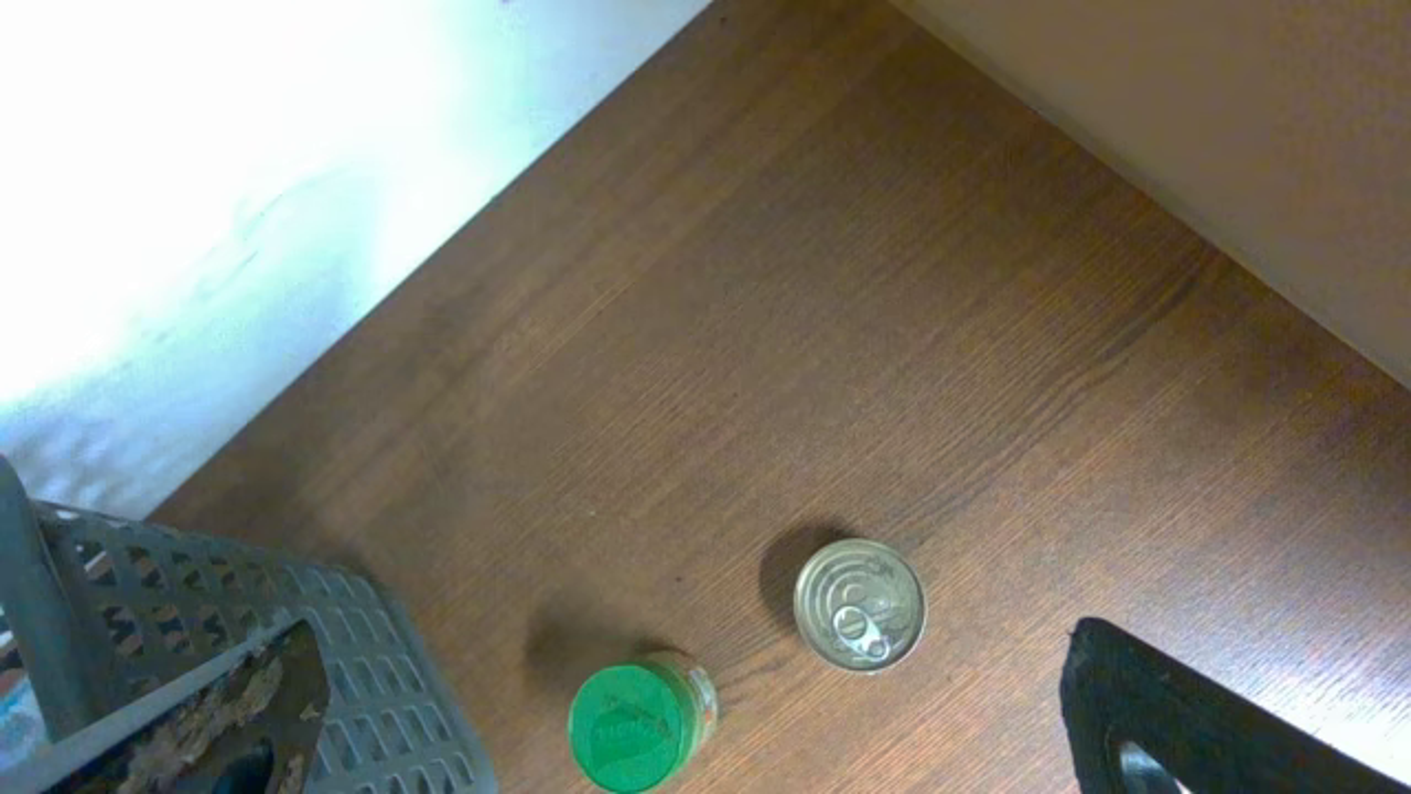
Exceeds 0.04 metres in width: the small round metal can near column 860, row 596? Yep.
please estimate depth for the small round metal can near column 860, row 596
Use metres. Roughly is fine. 0.42 metres.
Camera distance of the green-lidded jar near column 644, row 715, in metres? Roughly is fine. 0.38 metres.
